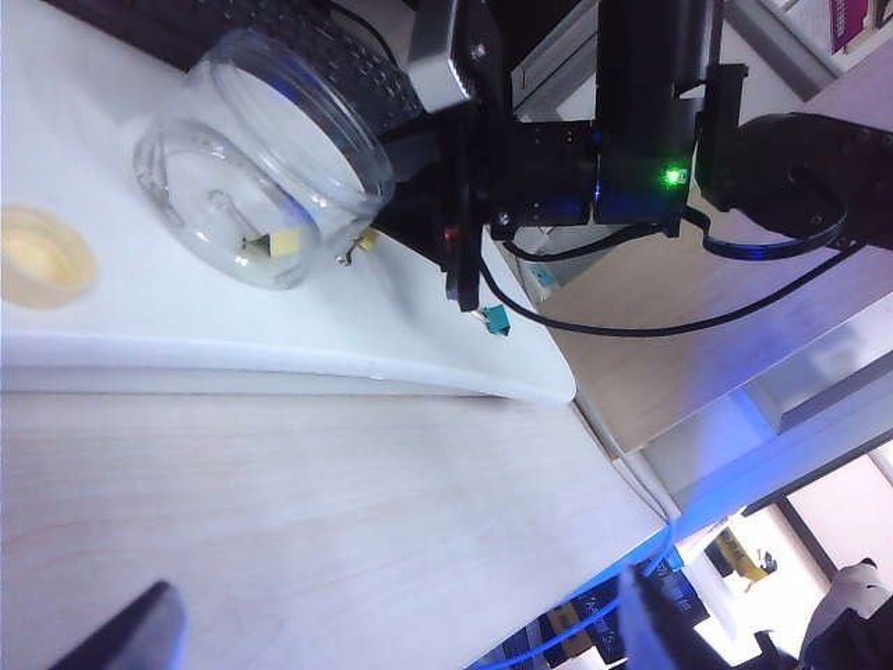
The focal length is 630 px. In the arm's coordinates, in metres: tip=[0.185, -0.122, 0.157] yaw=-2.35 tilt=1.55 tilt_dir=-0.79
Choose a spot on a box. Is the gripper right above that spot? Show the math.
Box: pixel (267, 155)
Spot straight below the gripper: below the picture
Error right in the picture ≈ -0.059 m
Error up in the picture ≈ 0.189 m
Picture right, in the arm's axes = (cos(yaw), sin(yaw)) = (cos(-2.35), sin(-2.35)) = (-0.703, -0.711)
Picture up, in the arm's axes = (-sin(yaw), cos(yaw)) = (0.711, -0.703)
Move = error right × picture right + error up × picture up = -0.059 × (-0.703, -0.711) + 0.189 × (0.711, -0.703) = (0.176, -0.091) m
Target = tip + move = (0.185, -0.122) + (0.176, -0.091) = (0.361, -0.213) m
Length of the move = √(0.176² + (-0.091)²) = 0.198 m
Lined up (within 0.02 m)? 0.198 ≥ 0.02, so no
